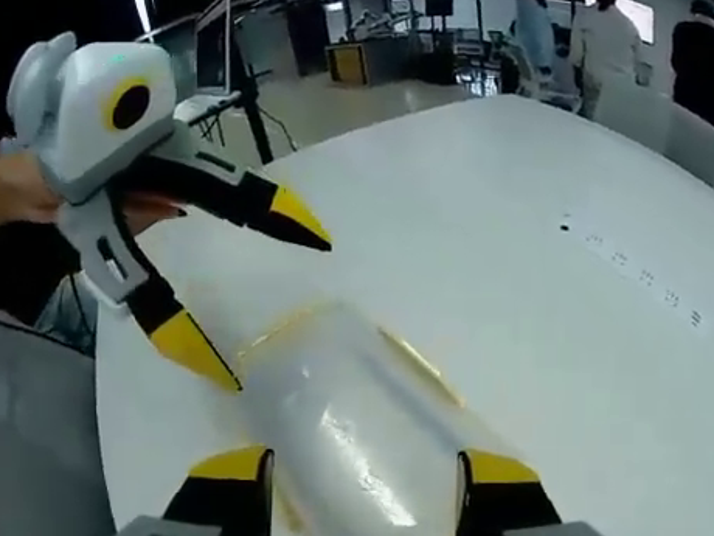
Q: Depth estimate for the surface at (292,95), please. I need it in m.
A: Depth: 4.59m.
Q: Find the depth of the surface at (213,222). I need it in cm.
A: Maybe 49cm.
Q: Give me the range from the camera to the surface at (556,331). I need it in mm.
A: The camera is 253mm from the surface at (556,331).
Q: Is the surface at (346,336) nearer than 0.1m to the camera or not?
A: no
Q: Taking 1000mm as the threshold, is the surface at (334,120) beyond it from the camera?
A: yes
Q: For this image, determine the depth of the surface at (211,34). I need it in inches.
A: Somewhere near 22in.
